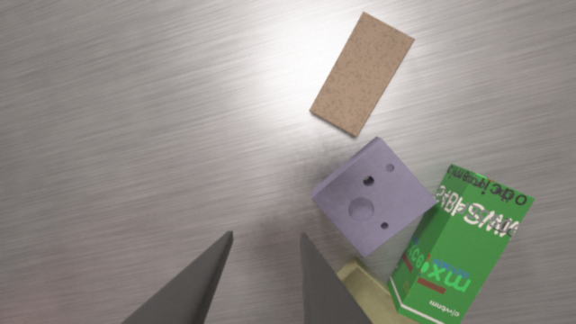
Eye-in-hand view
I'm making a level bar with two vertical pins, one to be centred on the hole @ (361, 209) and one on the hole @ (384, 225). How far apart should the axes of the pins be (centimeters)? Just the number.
2
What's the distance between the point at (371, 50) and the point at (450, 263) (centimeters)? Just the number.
15
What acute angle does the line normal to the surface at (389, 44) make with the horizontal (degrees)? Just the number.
90
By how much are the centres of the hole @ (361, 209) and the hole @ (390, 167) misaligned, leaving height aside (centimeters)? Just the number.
4
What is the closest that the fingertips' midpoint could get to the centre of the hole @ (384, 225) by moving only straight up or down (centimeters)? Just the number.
8
